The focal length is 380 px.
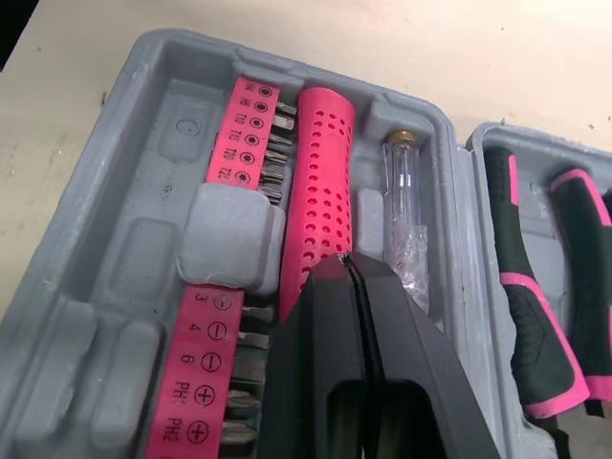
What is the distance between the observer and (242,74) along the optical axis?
129mm

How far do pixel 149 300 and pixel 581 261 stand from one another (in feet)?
0.49

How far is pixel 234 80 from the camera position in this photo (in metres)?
0.13

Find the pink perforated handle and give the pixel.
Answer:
[320, 191]

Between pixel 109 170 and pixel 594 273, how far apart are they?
0.16 m

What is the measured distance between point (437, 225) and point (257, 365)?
0.233 ft

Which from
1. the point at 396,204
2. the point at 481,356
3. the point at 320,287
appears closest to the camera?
the point at 320,287

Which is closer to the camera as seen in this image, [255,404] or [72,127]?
[255,404]

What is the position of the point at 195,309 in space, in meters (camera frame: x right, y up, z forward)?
(-0.028, -0.020, 0.093)

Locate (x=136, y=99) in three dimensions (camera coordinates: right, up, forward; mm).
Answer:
(-52, 39, 112)

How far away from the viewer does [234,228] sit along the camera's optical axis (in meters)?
0.10

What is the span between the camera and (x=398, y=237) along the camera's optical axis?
0.12 m

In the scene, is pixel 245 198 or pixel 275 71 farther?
pixel 275 71

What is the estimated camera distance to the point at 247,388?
95 millimetres

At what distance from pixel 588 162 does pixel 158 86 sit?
0.17 metres

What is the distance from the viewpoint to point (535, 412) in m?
0.10

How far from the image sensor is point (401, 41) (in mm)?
182

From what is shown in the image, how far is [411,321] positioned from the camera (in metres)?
0.07
